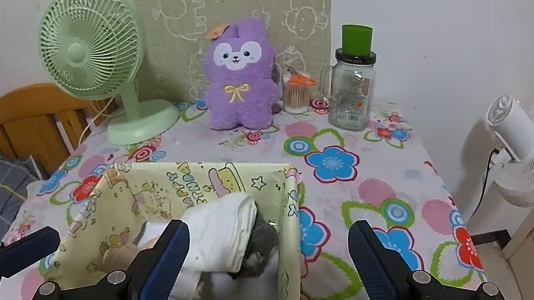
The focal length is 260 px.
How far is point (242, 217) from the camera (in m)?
0.210
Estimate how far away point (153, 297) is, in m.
0.070
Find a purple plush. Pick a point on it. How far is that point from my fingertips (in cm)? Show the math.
Where the fingertips would meet: at (270, 227), depth ≈ 12.9 cm
Purple plush: at (243, 92), depth ≈ 44.9 cm
Forward = object depth - fingertip depth = 44.9 - 12.9 = 32.0 cm
Right of the fingertips ≈ -4.5 cm
Down from the fingertips ≈ -14.8 cm
Straight-line distance = √(forward² + right² + down²) = √(32.0² + (-4.5)² + (-14.8)²) = 35.5 cm
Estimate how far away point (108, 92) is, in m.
0.396
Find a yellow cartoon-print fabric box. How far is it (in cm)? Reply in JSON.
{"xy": [134, 194], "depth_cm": 26.3}
